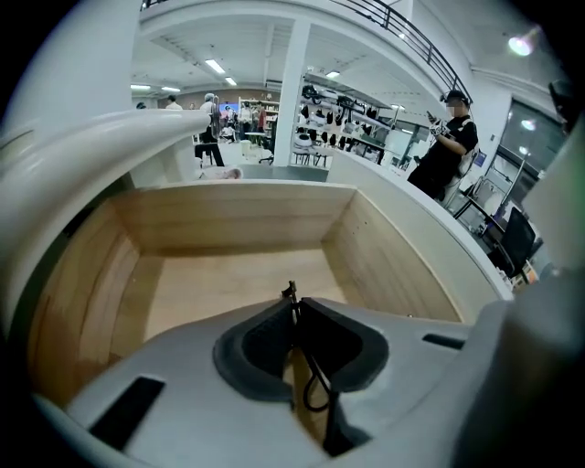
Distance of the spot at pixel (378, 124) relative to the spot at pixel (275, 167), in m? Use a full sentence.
A straight line from the spot at pixel (275, 167) to the spot at pixel (378, 124) would be 2.170 meters long.
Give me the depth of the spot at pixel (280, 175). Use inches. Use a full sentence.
The spot at pixel (280, 175) appears at a camera distance of 78.0 inches.
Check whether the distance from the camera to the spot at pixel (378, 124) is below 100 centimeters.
Nope.
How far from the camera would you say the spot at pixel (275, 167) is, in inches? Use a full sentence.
Measured from the camera, the spot at pixel (275, 167) is 88.9 inches away.
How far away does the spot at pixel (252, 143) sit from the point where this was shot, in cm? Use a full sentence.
From the viewpoint of this photo, the spot at pixel (252, 143) is 329.8 centimeters away.
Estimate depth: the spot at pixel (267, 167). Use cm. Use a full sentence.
The z-distance from the camera to the spot at pixel (267, 167) is 223.4 centimeters.
